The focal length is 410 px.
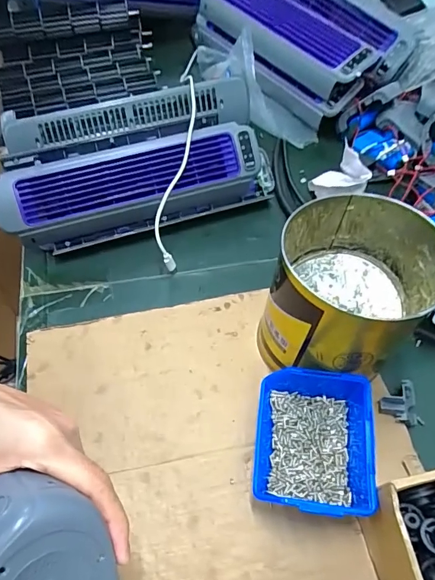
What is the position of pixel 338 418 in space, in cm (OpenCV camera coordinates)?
(10.2, 11.1, 34.7)

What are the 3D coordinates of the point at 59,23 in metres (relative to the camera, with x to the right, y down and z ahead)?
(-0.229, -0.372, 0.633)

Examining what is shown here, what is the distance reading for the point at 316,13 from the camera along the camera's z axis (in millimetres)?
623

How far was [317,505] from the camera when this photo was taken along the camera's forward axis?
0.28 m

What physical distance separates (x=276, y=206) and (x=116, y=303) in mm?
229

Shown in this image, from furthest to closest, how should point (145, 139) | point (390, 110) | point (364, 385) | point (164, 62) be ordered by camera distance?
point (164, 62) → point (390, 110) → point (145, 139) → point (364, 385)

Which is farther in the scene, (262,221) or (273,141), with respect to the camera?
(273,141)

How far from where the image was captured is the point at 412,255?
36.4 centimetres

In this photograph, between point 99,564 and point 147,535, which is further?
point 147,535

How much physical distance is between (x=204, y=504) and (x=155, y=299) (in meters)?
0.22

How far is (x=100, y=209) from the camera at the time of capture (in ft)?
1.50

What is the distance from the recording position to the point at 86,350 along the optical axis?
1.283 ft

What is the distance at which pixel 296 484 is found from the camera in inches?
12.21

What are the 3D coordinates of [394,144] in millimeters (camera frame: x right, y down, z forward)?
(203, -163, 542)

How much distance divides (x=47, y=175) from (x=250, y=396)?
1.025 ft

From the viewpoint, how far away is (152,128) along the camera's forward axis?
0.52 metres

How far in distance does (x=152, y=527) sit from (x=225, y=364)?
0.526 feet

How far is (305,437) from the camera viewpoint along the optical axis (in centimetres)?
34.0

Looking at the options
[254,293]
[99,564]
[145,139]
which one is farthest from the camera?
[145,139]

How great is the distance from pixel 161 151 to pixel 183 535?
386 millimetres

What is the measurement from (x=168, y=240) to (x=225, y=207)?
0.08 meters

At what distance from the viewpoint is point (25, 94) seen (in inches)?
23.69
